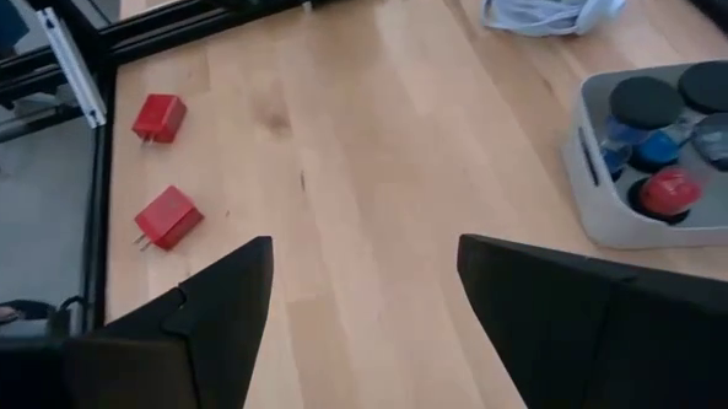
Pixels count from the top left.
- side offset the dark cap located at (x=647, y=103): 22 cm to the right.
- depth at the dark cap located at (x=647, y=103): 29 cm.
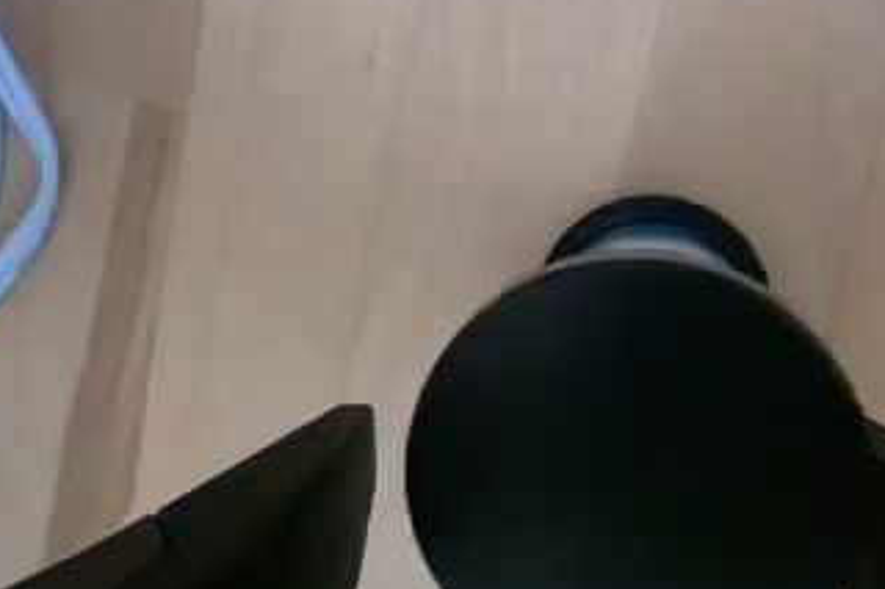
- depth at the dark round cap located at (x=640, y=457): 9 cm.
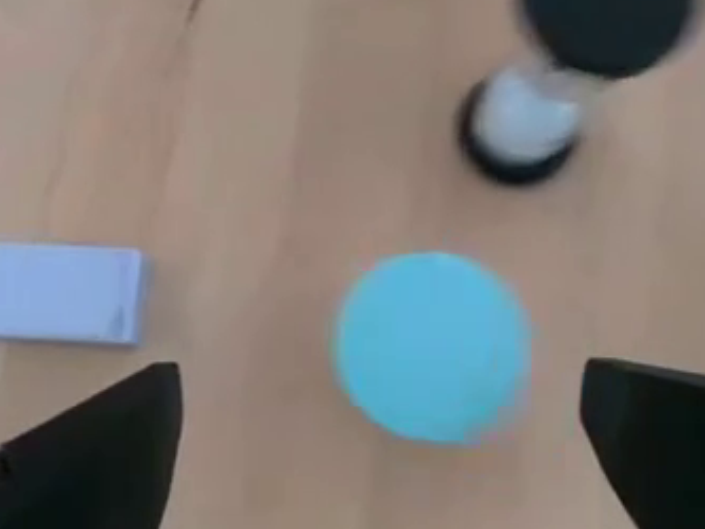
- depth at the white block located at (x=58, y=293): 25 cm.
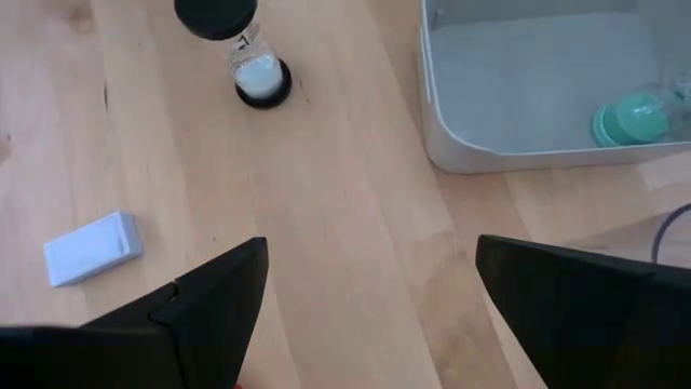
- depth at the white block located at (x=92, y=249): 26 cm.
